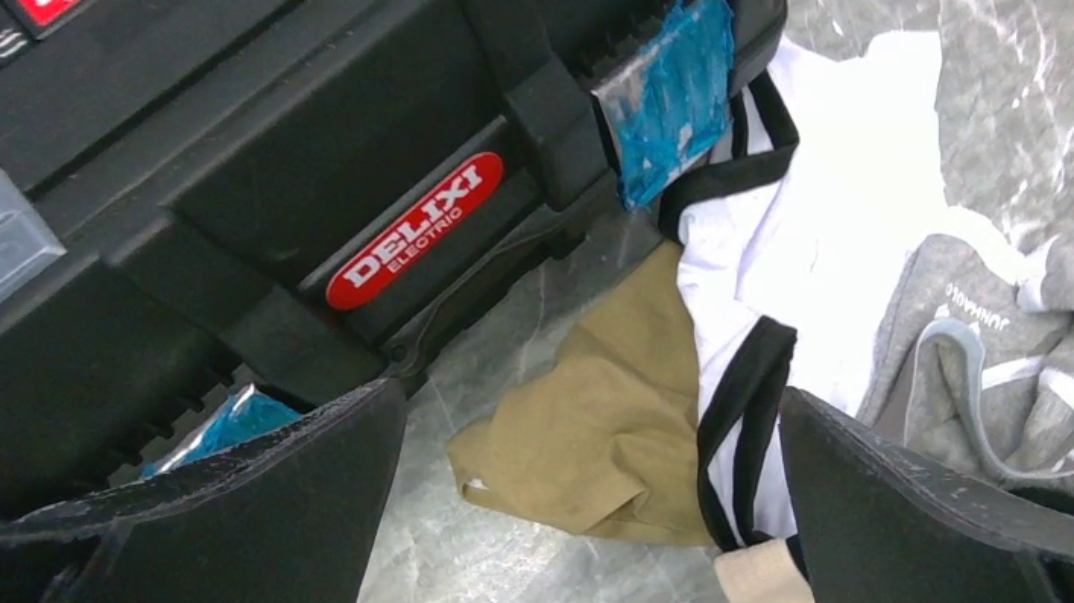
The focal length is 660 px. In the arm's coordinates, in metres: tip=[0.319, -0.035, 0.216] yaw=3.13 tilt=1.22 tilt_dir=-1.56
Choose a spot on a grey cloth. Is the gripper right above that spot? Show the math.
Grey cloth: pixel (1055, 383)
Spot straight below the gripper: (624, 478)
Offset right in the image ≈ 0.206 m
Offset up in the image ≈ 0.044 m
Image right, in the arm's axes = (cos(yaw), sin(yaw)) = (cos(3.13), sin(3.13)) = (-1.000, 0.012)
Image up, in the arm's axes = (-sin(yaw), cos(yaw)) = (-0.012, -1.000)
Move = offset right · image right + offset up · image up = 0.206 · (-1.000, 0.012) + 0.044 · (-0.012, -1.000) = (-0.207, -0.042) m
Goal = tip + move = (0.319, -0.035) + (-0.207, -0.042) = (0.112, -0.077) m
Length of the move = √((-0.207)² + (-0.042)²) = 0.211 m
Lined up (within 0.02 m)? 0.211 ≥ 0.02, so no
